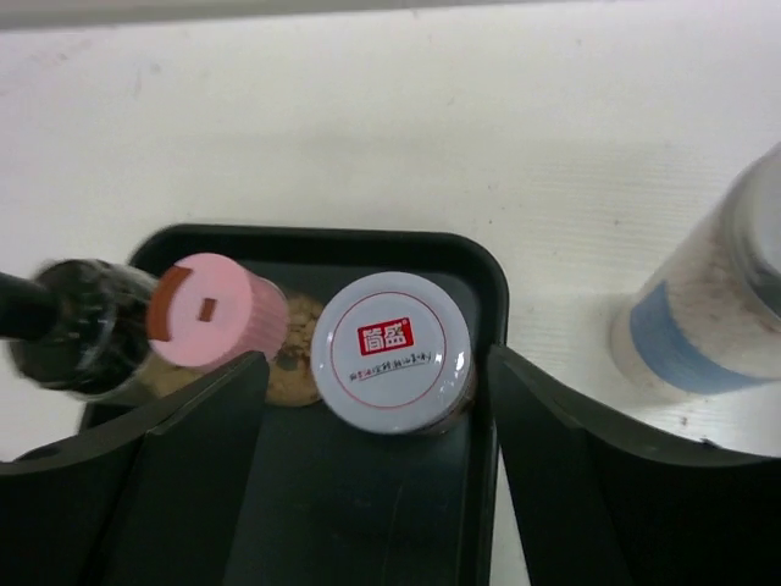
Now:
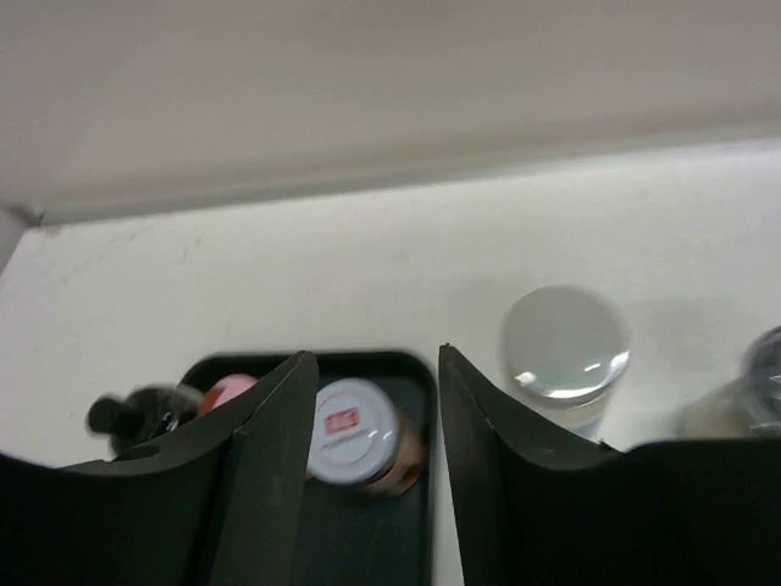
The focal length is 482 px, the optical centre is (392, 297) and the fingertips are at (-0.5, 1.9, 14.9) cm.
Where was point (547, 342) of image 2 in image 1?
out of view
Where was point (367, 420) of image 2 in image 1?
[426, 339]
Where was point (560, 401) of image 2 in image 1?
out of view
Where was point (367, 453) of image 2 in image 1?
[428, 391]
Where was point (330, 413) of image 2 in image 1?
[363, 324]
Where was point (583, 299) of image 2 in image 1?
out of view
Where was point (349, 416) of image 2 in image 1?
[396, 332]
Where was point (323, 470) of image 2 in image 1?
[355, 412]
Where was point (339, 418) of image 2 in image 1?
[380, 332]
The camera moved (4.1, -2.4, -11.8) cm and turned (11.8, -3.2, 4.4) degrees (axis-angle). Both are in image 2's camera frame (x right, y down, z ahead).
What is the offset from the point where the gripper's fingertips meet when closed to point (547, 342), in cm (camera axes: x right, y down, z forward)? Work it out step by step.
Match in image 1: out of view, so can't triangulate
Estimated depth ≈ 22.5 cm
Right of the camera = (x - centre x) × depth / focal length = (547 - 392) × 22.5 / 482 = 7.2 cm
Down from the camera = (y - centre y) × depth / focal length = (342 - 297) × 22.5 / 482 = 2.1 cm
Offset = (right, down, depth) - fingertips = (7.2, 2.1, 22.5) - (-0.5, 1.9, 14.9) = (7.7, 0.2, 7.6) cm
Would the fingertips close on that exact spot? no
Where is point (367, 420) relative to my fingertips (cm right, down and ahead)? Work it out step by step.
Match in image 1: (426, 339)
Lens distortion: small
With the camera's turn undone = (426, 339) rotated by (-11.8, 3.2, -4.4) degrees = (462, 439)
Parallax in x = 462 - 367 = 95 px
Pixels from centre = 462 - 392 = 70 px
Depth = (focal length × move right - pixels from centre × move ahead) / parallax = (482 × 4.1 - 70 × (-11.8)) / 95 = (1976.2 - (-826)) / 95 = 2802.2 / 95 = 29.5 cm
Right of the camera = (x - centre x) × depth / focal length = (367 - 392) × 29.5 / 482 = -1.5 cm
Down from the camera = (y - centre y) × depth / focal length = (420 - 297) × 29.5 / 482 = 7.5 cm
Offset = (right, down, depth) - fingertips = (-1.5, 7.5, 29.5) - (-0.5, 1.9, 14.9) = (-1.0, 5.6, 14.6) cm
Would the fingertips close on that exact spot? no
